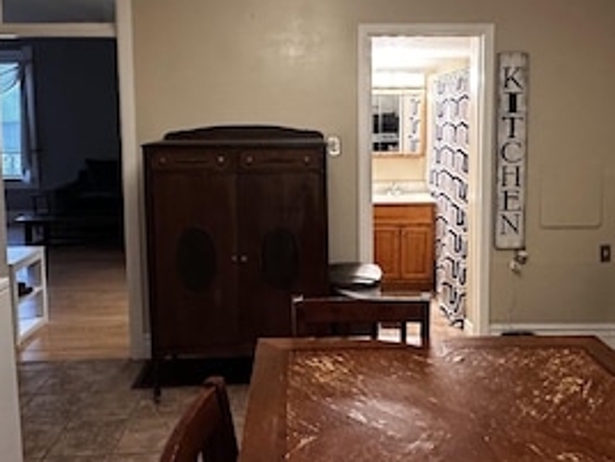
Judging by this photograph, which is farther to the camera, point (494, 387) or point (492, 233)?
point (492, 233)

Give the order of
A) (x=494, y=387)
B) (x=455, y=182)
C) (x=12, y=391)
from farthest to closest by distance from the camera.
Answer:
(x=455, y=182) → (x=12, y=391) → (x=494, y=387)

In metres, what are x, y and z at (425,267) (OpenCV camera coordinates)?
(0.99, 0.28, 5.19)

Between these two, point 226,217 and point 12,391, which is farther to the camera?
point 226,217

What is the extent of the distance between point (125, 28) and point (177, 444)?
2.88 m

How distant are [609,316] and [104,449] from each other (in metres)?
2.96

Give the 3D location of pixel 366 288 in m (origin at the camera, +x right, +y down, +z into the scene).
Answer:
(0.33, 0.30, 3.53)

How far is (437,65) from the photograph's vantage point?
17.0ft

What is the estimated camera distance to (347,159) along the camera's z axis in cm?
372

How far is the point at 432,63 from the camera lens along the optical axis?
5.17 meters

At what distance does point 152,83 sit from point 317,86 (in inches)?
38.2

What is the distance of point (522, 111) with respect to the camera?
363 cm

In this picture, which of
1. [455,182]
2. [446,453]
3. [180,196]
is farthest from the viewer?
[455,182]

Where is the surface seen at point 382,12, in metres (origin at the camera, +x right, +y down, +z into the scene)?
(0.44, -1.29, 3.51)

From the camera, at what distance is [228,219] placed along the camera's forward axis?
3282mm

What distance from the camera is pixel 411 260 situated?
5181 mm

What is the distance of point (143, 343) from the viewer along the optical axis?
3.93 m

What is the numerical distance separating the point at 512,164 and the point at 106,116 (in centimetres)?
561

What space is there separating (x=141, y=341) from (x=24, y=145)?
4.89m

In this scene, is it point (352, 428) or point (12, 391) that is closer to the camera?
point (352, 428)

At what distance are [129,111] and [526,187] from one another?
2.41 m

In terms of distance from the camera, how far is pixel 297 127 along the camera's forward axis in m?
3.66

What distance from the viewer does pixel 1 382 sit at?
2.41m
